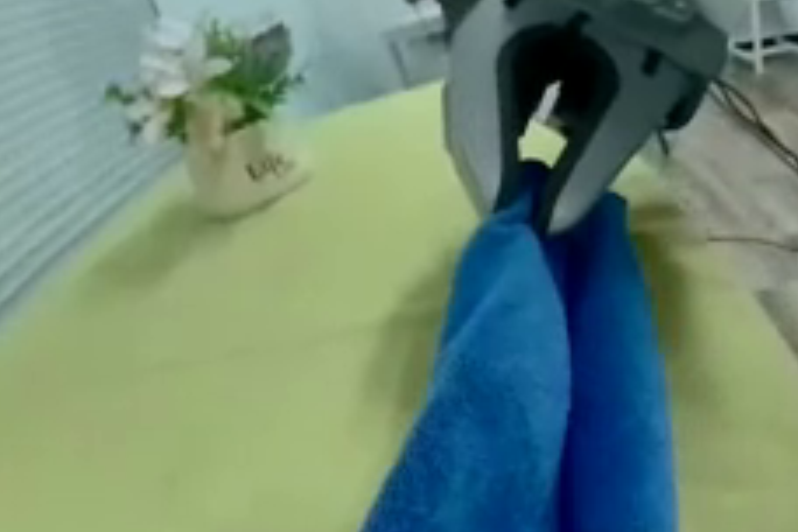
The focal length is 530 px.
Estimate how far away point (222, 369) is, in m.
0.29
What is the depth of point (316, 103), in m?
1.64
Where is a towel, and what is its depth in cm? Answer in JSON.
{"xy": [533, 463], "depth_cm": 13.6}
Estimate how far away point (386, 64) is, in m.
2.45
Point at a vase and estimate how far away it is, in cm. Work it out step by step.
Location: (239, 169)
Endpoints: (195, 184), (295, 155)
Apparent span = sqrt((295 - 195)^2 + (184 - 155)^2) = 104 px
Actual span ≈ 10.0 cm
Depth = focal length * actual span / apparent span = 530 * 10.0 / 104 = 51.0 cm
